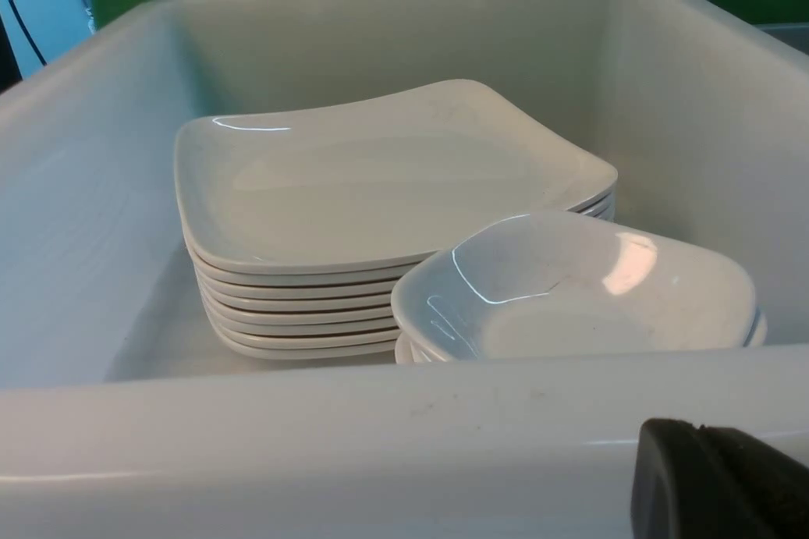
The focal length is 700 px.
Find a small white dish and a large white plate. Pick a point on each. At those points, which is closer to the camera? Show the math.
Small white dish: pixel (564, 283), depth ≈ 29.8 cm
Large white plate: pixel (408, 166), depth ≈ 46.0 cm
Depths: 29.8 < 46.0
Closer: small white dish
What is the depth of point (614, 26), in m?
0.528
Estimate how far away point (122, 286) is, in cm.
40.1
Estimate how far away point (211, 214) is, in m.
0.383
